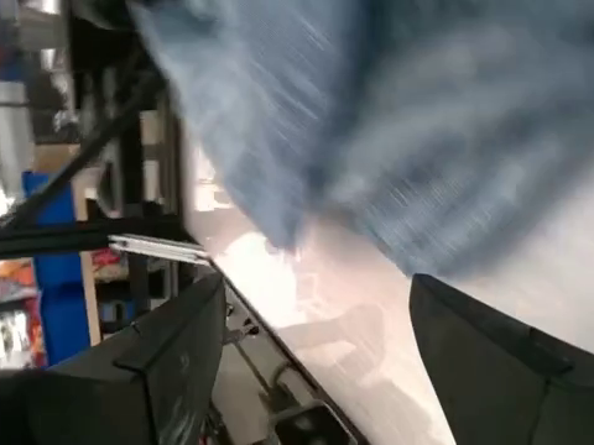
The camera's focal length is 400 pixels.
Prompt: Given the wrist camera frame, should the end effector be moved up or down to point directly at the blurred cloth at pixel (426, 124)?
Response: Shift up.

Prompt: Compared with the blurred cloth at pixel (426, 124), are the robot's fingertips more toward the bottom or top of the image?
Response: The robot's fingertips are nearer the bottom of the image than the blurred cloth at pixel (426, 124).

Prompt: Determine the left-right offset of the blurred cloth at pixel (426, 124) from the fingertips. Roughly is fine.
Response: Probably 5 cm right.

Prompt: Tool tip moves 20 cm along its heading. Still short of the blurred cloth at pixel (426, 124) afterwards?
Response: no

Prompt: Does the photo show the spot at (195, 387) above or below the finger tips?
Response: The spot at (195, 387) appears below the finger tips in the photo.

